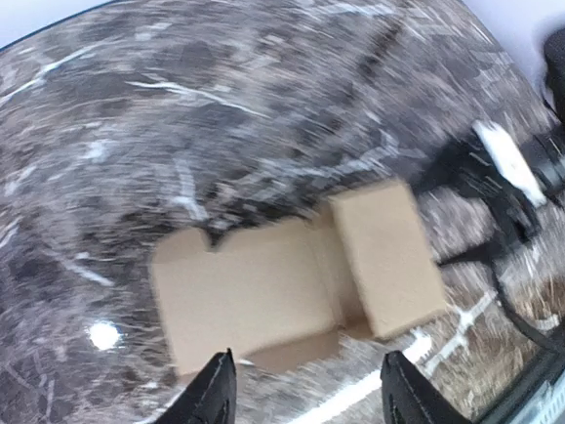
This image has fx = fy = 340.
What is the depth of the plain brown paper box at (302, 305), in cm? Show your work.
Physical span ≈ 13.6 cm
Edges: (283, 222), (315, 358)
Apparent span = √((315 - 283)² + (358 - 222)²) = 140 px
Depth = focal length · physical span / apparent span = 340 · 13.6 / 140 = 33.0 cm
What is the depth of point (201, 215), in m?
0.314
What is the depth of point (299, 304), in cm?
30.4
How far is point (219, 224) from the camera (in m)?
0.316
